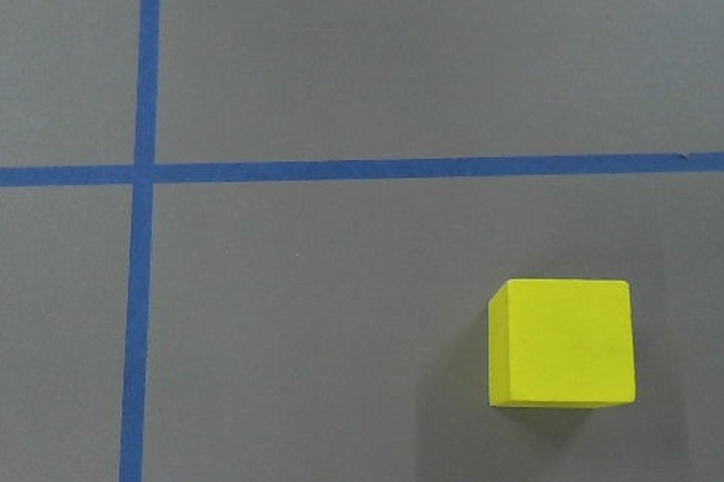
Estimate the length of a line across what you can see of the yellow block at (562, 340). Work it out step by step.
Actual size ≈ 4.9 cm
Opposite edges: (562, 279), (562, 407)
Apparent size = 407 − 279 = 128 px
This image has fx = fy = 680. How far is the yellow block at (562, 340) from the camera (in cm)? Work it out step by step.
Depth = focal length × actual size / apparent size = 680 × 4.9 / 128 = 26.0 cm
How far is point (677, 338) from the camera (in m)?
0.308
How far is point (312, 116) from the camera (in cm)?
33.0
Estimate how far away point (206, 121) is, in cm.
33.0
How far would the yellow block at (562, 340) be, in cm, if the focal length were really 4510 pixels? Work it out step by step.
Depth = focal length × actual size / apparent size = 4510 × 4.9 / 128 = 172.6 cm
